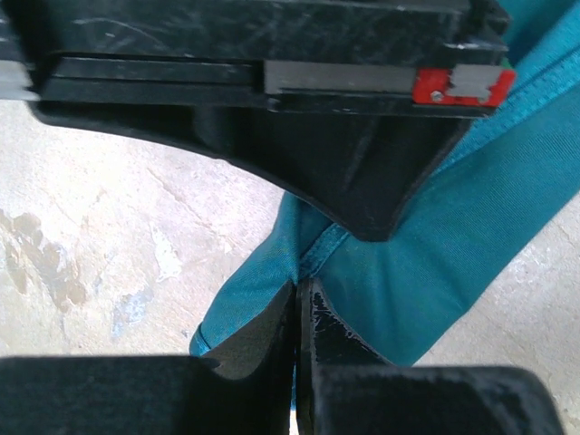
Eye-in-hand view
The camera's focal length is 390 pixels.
Prompt: Tell me the distance from the viewpoint to the point at (x=158, y=69). Reply in plain English.
Response: The camera sees the point at (x=158, y=69) at a depth of 77 mm.

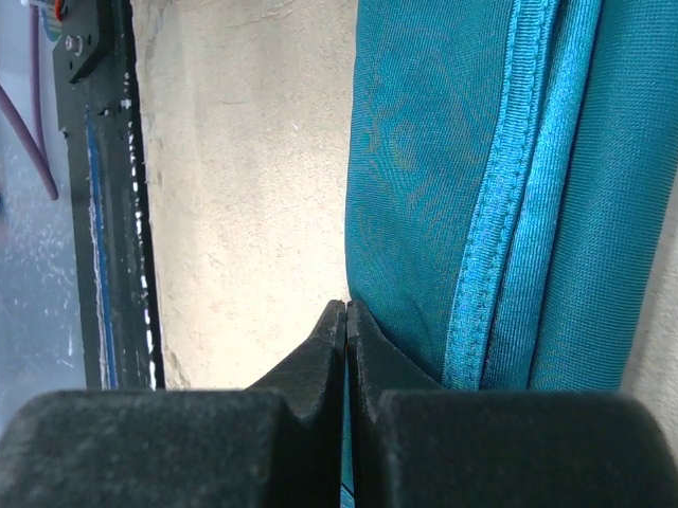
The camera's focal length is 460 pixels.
Prompt: Tell me the distance from the viewpoint to the point at (x=478, y=189). Reply in plain English.
Response: The camera sees the point at (x=478, y=189) at a depth of 108 mm.

